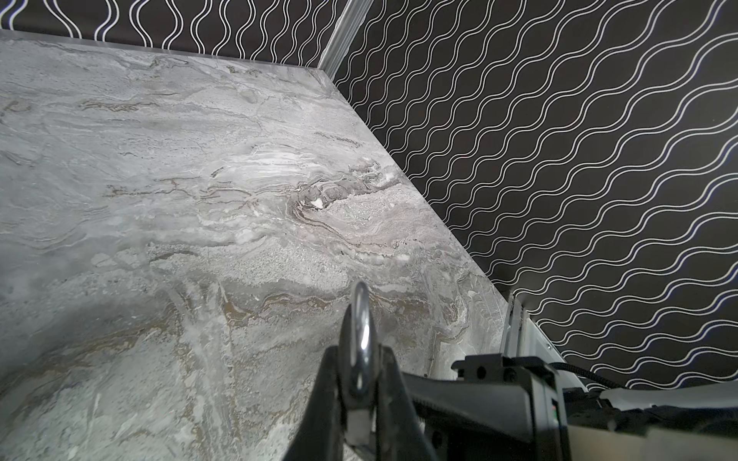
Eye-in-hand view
Of the bench located at 160,179 and the small padlock located at 361,331, the one sitting further away is the bench.
Measured in 3D, the distance from the bench located at 160,179 to point 559,66 is 636 mm.
Relative to the camera, point 215,259 sits at a depth of 283 mm.
The image puts point 529,408 at a depth of 114 mm.
When point 375,298 and point 246,249 are compared by distance to the camera, the closer is point 246,249.
Of the pair point 122,284 and point 559,66, the one farther out is point 559,66.
The distance between the lens and point 99,419 is 183 mm.
